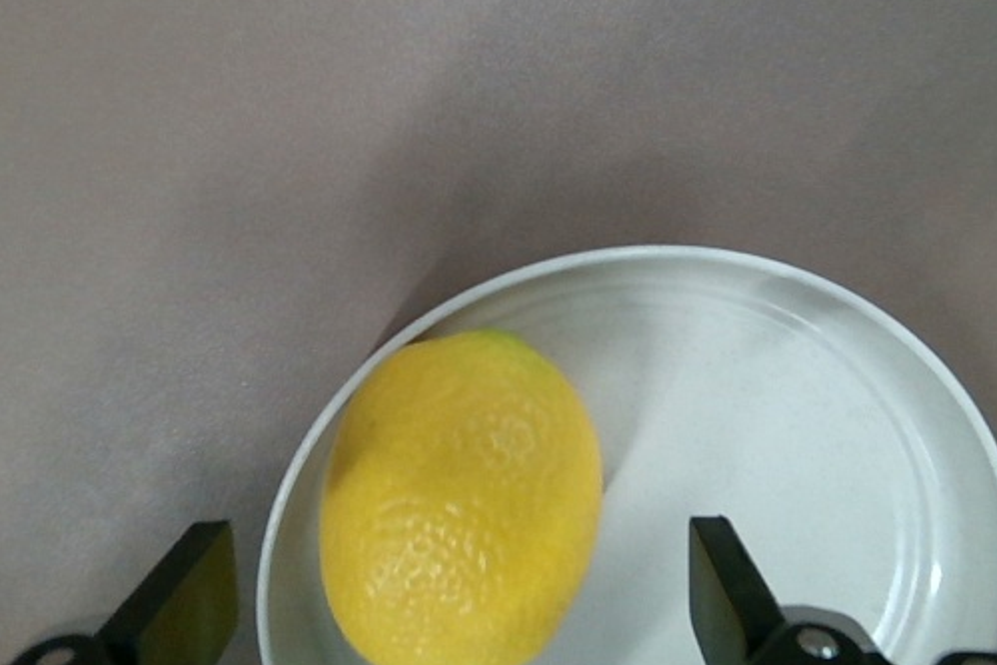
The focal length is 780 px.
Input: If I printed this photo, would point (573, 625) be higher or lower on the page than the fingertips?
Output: Lower
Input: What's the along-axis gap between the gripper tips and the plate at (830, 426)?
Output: 5.1 cm
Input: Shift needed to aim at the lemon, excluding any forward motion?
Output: Left 0.0 cm; up 0.5 cm
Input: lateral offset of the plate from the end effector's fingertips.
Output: Right 10.0 cm
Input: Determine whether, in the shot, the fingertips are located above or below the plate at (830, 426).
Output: Below
